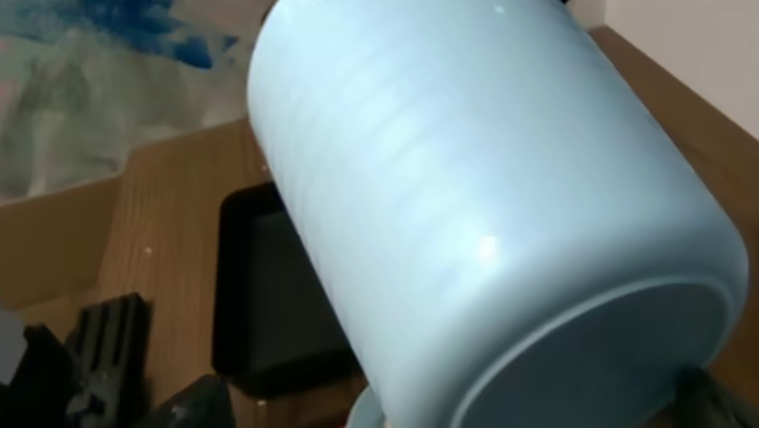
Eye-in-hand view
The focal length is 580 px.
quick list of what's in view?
A big pale blue cup-like container, a black tray, a wooden surface, some dark gripper-like parts, a bit of pale blue at the bottom edge and a blotchy multicoloured area.

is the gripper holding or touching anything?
It seems to be holding the pale blue container, though the contact isn't fully visible.

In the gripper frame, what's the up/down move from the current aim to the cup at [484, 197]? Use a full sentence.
In tool coordinates, the vertical delta from the gripper's pointing axis to the cup at [484, 197] is 0.042 meters up.

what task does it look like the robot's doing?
Looks like it's handling or moving a tilted container over a wooden surface, but the exact goal isn't clear.

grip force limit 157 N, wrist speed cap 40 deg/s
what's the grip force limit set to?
157 N

